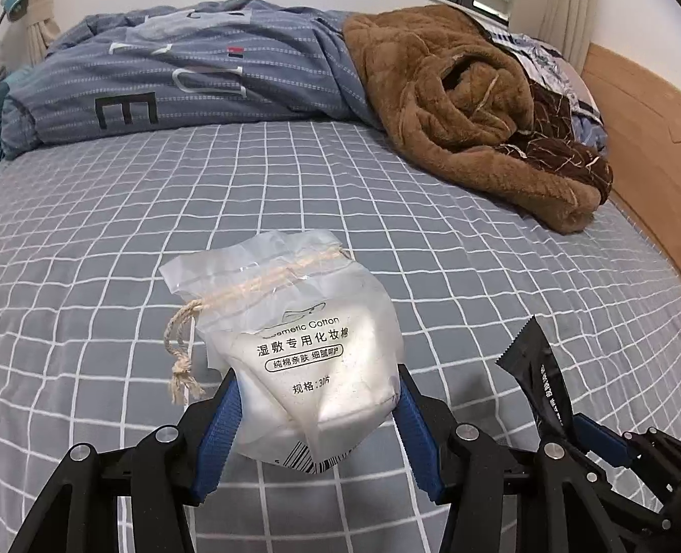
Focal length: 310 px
From the lens, the white grid near (369, 196) is about 43 cm away.
The camera is separated from the brown fleece blanket near (470, 110) by 52 cm.
When the wrapper near (541, 373) and the blue duvet near (197, 69) are compared by camera distance, the farther is the blue duvet.
